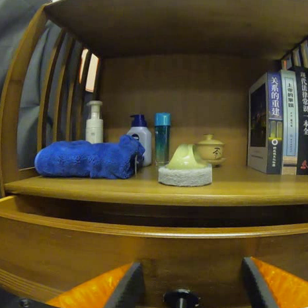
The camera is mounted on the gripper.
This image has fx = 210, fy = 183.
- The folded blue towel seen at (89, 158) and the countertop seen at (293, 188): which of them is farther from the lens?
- the folded blue towel
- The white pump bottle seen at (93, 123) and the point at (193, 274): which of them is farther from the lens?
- the white pump bottle seen at (93, 123)
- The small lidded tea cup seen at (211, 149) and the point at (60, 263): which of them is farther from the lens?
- the small lidded tea cup seen at (211, 149)
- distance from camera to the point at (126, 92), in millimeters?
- 605 millimeters
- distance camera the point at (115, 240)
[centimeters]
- 14.5 centimeters
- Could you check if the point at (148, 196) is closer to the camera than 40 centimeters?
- yes
